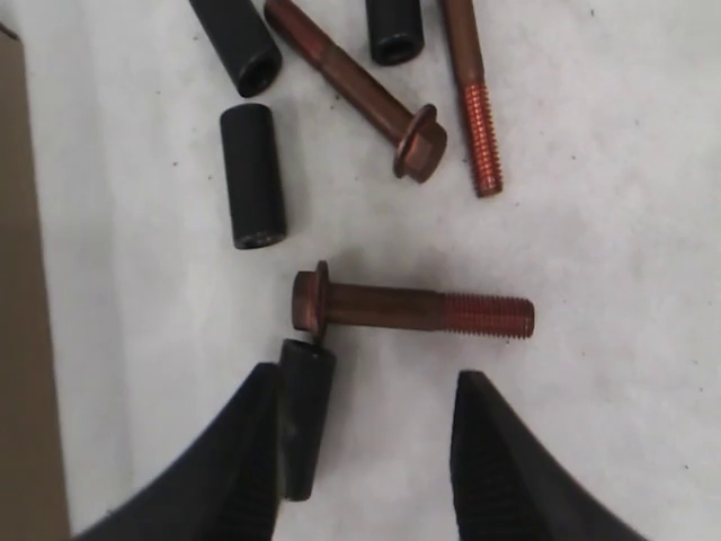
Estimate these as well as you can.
Input: Distance between the sleeve located at (306, 423) and point (92, 189) please
Output: 10.7 cm.
Input: Find the depth of point (59, 265).
Output: 18.7 cm.
Input: Range to point (656, 186)?
Output: 16.1 cm.
Input: Quick one: depth of the sleeve located at (306, 423)?
Output: 15.5 cm.
Input: Could you work out the distance between point (604, 40) and point (59, 265)?
Output: 18.6 cm.
Input: How far away from the viewer does point (73, 178) sit?
Output: 19.0 cm.
Input: Which sits in front relative to the camera, point (71, 108) or point (604, 40)?
Output: Point (604, 40).
Input: Depth estimate for point (490, 17), please.
Output: 17.1 cm.
